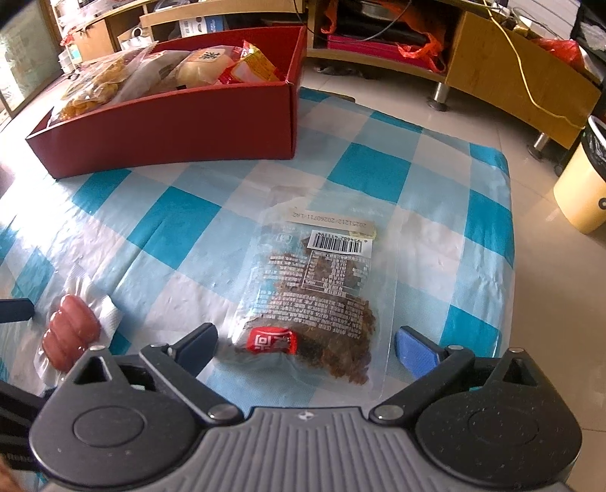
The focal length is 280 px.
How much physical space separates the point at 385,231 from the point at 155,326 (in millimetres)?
160

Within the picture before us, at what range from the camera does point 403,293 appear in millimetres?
163

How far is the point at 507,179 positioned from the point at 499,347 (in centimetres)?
17.2

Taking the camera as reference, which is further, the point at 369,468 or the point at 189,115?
the point at 189,115

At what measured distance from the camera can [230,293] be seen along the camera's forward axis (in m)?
0.163

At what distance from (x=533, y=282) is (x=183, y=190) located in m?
0.642

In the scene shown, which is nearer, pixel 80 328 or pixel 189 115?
pixel 80 328

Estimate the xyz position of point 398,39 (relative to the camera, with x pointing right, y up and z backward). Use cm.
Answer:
(25.9, 62.3, -57.0)

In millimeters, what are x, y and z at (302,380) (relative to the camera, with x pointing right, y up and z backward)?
(-2, -63, -141)

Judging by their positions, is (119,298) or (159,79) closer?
(119,298)

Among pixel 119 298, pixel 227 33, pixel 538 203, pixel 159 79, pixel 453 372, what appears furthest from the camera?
pixel 538 203

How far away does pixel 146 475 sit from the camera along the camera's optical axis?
0.107ft

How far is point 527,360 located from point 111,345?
0.213m

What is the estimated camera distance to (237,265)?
171mm

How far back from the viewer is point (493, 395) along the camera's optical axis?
0.176 ft

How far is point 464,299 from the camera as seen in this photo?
6.33 inches

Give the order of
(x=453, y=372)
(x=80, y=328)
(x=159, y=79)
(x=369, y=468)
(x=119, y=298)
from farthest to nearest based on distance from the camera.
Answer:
(x=159, y=79), (x=119, y=298), (x=80, y=328), (x=453, y=372), (x=369, y=468)

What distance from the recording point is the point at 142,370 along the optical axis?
76 mm

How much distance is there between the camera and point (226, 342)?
0.149 meters

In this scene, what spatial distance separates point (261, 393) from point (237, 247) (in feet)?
0.298

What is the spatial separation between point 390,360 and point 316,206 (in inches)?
4.39

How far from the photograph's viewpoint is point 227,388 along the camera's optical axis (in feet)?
0.454

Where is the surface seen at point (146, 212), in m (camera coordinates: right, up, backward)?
(-0.122, 0.038, -0.190)
